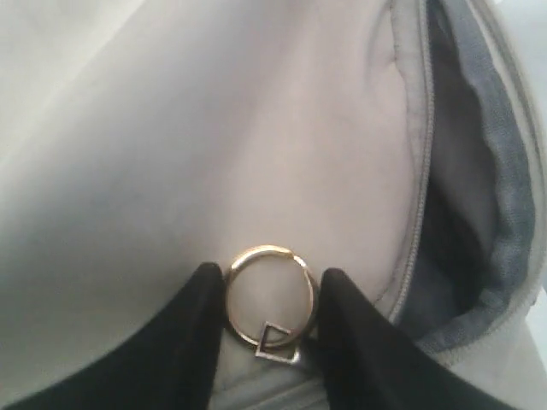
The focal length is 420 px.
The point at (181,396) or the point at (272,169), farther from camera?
the point at (272,169)
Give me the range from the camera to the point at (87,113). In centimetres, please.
13.4 cm
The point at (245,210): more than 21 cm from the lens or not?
no
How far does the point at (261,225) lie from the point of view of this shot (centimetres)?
13.4 cm
